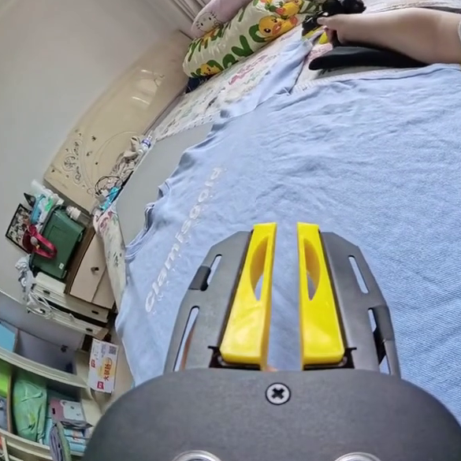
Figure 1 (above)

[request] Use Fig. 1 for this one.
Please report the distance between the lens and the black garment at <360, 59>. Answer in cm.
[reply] 35.7 cm
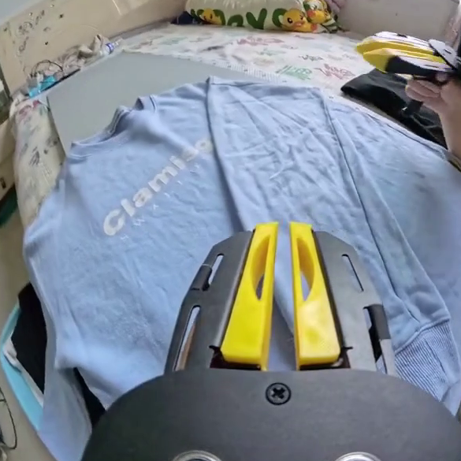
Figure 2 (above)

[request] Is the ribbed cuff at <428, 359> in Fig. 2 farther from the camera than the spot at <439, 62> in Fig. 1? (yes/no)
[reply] No
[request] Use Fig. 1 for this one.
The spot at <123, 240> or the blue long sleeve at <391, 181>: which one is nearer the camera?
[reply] The blue long sleeve at <391, 181>
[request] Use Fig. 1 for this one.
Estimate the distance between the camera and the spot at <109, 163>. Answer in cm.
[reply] 240.1 cm
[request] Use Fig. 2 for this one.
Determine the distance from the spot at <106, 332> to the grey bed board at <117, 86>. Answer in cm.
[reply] 91.7 cm
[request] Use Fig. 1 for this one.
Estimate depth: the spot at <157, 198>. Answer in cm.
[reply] 77.4 cm
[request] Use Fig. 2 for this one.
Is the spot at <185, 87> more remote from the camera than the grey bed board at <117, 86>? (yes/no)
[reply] No
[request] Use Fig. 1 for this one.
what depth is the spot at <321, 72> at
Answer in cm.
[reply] 48.9 cm
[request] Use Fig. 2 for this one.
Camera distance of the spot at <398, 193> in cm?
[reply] 31.4 cm
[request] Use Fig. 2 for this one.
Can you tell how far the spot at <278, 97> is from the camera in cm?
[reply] 51.0 cm
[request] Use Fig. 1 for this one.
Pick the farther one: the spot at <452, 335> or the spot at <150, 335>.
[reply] The spot at <150, 335>
